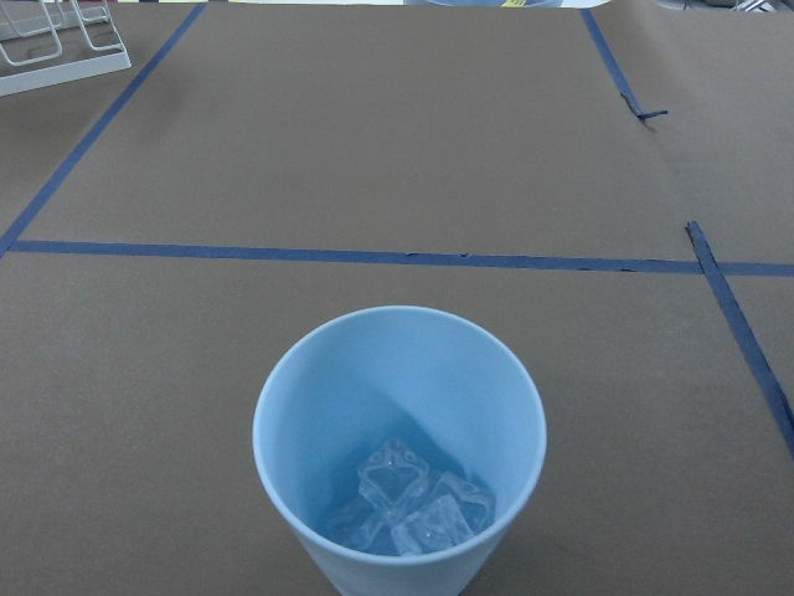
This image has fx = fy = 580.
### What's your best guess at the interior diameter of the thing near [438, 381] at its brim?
0.07 m

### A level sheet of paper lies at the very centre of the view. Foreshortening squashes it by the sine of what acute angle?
45°

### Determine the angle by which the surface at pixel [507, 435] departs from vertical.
7°

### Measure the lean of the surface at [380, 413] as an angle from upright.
15°

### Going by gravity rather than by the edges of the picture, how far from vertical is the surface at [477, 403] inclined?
7°

